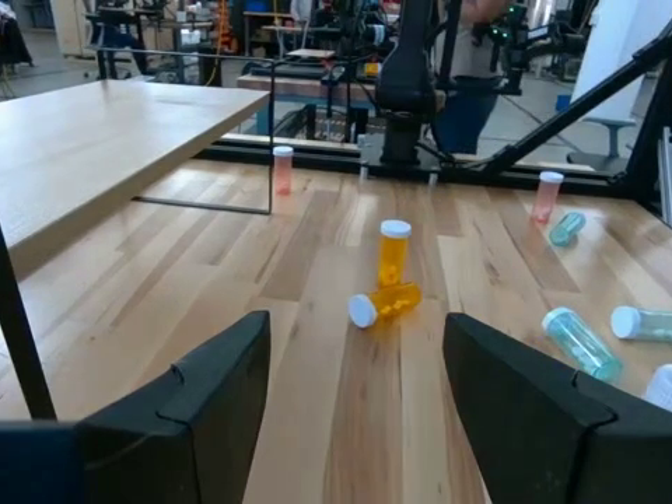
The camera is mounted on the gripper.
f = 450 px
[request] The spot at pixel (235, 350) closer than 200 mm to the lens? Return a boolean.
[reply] True
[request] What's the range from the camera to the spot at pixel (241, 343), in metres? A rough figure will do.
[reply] 0.08 m
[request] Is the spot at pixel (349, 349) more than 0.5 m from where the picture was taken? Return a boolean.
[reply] False
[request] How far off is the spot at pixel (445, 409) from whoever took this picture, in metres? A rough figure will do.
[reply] 0.30 m
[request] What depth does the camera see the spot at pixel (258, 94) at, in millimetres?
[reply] 491 mm
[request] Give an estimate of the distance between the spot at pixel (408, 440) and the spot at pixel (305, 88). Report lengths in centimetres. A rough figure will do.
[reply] 165 cm
